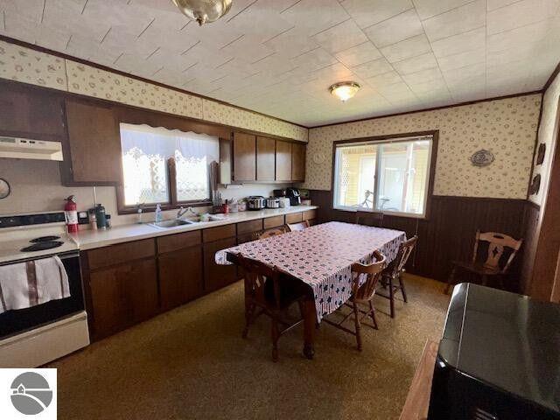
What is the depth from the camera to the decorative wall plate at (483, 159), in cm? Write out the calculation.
Edge pixels: (469, 158), (494, 158)
Physical size parallel to the image plane ~ 30.5 cm
Size in the image = 494 - 469 = 25 px
Focal length ~ 240 px
Depth = focal length * physical size / size in the image = 240 * 30.5 / 25 = 292.8 cm
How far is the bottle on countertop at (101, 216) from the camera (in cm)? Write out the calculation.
Edge pixels: (99, 203), (102, 229)
Physical size parallel to the image plane ~ 24.6 cm
Size in the image = sqrt((102 - 99)**2 + (229 - 203)**2) = 26 px
Depth = focal length * physical size / size in the image = 240 * 24.6 / 26 = 227.1 cm
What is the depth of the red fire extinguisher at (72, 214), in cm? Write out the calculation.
Edge pixels: (69, 195), (73, 233)
Physical size parallel to the image plane ~ 34.0 cm
Size in the image = sqrt((73 - 69)**2 + (233 - 195)**2) = 38 px
Depth = focal length * physical size / size in the image = 240 * 34.0 / 38 = 214.7 cm
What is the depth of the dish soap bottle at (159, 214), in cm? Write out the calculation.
Edge pixels: (158, 203), (158, 222)
Physical size parallel to the image plane ~ 22.2 cm
Size in the image = 222 - 203 = 19 px
Depth = focal length * physical size / size in the image = 240 * 22.2 / 19 = 280.4 cm
